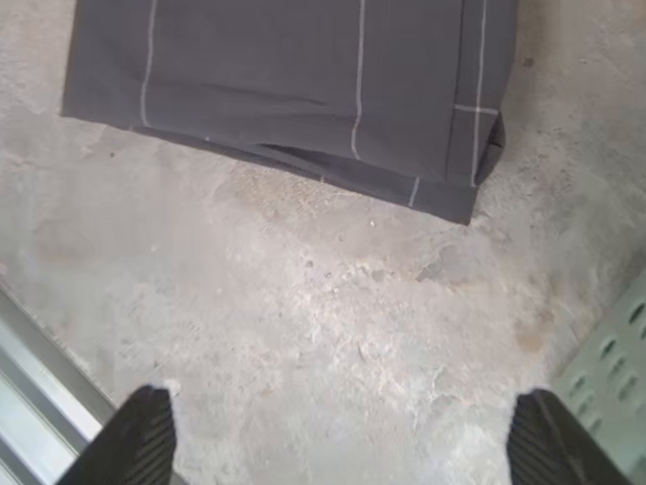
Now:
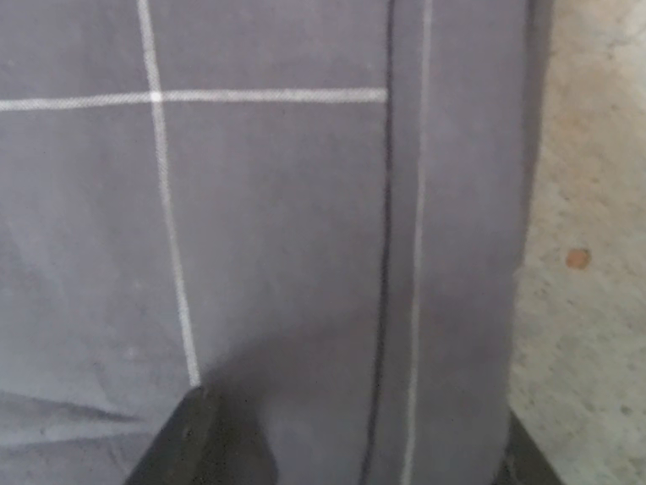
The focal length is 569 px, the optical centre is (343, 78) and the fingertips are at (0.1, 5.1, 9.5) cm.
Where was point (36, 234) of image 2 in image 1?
[296, 16]
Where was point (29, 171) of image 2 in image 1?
out of view
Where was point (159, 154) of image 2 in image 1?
out of view
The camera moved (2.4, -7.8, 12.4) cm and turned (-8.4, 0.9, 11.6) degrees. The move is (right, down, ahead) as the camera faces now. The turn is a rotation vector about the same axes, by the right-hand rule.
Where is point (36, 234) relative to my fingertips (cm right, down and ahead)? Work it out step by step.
In image 1: (296, 16)
Lens distortion: small
With the camera's turn undone = (296, 16) rotated by (8.4, -0.9, -11.6) degrees = (265, -58)
Disparity in y = -58 - 234 = -292 px
Pixels from centre = -58 - 78 = -136 px
Depth = (focal length * move down - pixels from centre * move ahead) / disparity = (569 * (-7.8) - (-136) * 12.4) / (-292) = (-4438.2 - (-1686.4)) / (-292) = -2751.8 / (-292) = 9.4 cm
Right of the camera ≈ -5.1 cm
Down from the camera ≈ 2.4 cm
Offset = (right, down, depth) - fingertips = (-5.1, 2.4, 9.4) - (0.1, 5.1, 9.5) = (-5.2, -2.7, -0.1) cm
Between the fingers? no
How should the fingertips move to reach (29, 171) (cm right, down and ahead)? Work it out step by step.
In image 1: out of view, so can't triangulate
Depth by eye ≈ 9.8 cm
Right of the camera = (x - centre x) * depth / focal length = (29 - 343) * 9.8 / 569 = -5.4 cm
Down from the camera = (y - centre y) * depth / focal length = (171 - 78) * 9.8 / 569 = 1.6 cm
Offset = (right, down, depth) - fingertips = (-5.4, 1.6, 9.8) - (0.1, 5.1, 9.5) = (-5.5, -3.5, 0.3) cm
Between the fingers? no
